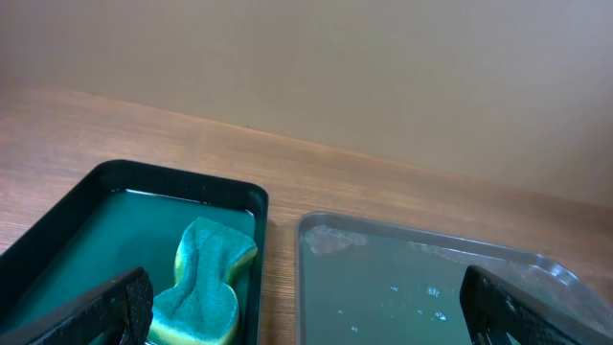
Q: Left or right: where is the green sponge relative to the jaws?
A: left
Q: depth from camera for the green sponge
No need to be exact.
A: around 0.23m
